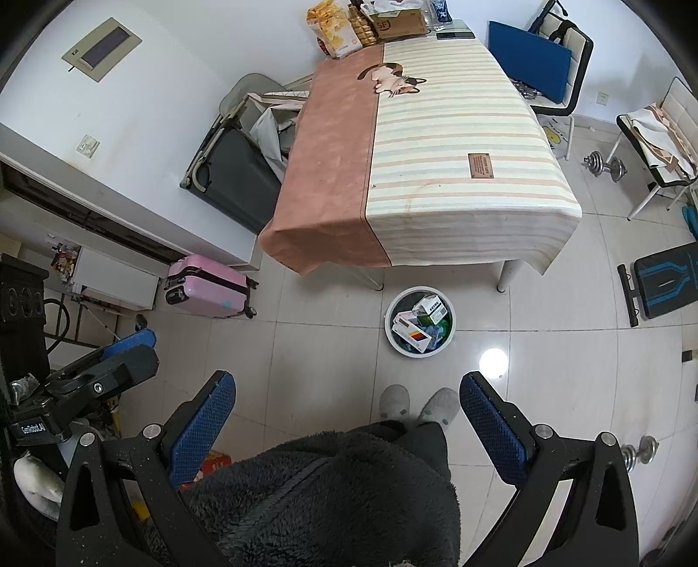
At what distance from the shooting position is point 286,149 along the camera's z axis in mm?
1239

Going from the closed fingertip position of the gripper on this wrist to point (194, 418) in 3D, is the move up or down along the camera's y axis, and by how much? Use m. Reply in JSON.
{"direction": "down", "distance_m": 0.020}

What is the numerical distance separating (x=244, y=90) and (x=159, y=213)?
850 millimetres

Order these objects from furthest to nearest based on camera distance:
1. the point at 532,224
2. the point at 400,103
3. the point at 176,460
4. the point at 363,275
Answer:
the point at 363,275 > the point at 400,103 > the point at 532,224 > the point at 176,460

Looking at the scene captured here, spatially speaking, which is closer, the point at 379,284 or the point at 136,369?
the point at 136,369

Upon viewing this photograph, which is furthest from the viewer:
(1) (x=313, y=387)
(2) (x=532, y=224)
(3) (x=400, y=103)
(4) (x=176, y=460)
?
(1) (x=313, y=387)

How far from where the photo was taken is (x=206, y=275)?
4.025 ft

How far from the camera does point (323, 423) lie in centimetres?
119.3

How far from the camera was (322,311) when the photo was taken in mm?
1357

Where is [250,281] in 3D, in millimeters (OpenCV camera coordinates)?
(-590, -82, 1549)

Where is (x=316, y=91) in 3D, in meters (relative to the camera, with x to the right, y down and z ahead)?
(-0.120, -0.772, 0.799)

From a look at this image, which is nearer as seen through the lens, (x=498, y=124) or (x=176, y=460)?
(x=176, y=460)

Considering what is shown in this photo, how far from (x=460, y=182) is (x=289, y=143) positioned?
3.510 ft

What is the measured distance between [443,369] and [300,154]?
3.165 ft

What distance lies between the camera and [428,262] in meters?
0.730

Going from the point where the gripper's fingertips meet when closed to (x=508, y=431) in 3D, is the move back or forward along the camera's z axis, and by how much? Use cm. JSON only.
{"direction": "back", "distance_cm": 6.0}

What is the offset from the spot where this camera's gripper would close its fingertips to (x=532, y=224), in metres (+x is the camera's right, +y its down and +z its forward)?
(0.388, -0.186, 0.330)

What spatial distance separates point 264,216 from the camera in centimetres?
148.4

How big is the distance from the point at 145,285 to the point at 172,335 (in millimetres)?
629

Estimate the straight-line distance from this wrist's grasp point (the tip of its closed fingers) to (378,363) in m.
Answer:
1.087

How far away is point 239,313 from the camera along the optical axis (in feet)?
5.004

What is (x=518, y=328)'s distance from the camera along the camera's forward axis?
3.151 feet

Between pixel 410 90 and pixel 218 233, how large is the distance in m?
1.180

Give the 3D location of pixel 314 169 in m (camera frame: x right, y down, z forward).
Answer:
(-0.089, -0.333, 0.654)

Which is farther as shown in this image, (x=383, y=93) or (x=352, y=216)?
(x=383, y=93)

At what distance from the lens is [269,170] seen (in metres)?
1.400

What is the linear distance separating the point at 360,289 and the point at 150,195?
111.3 cm
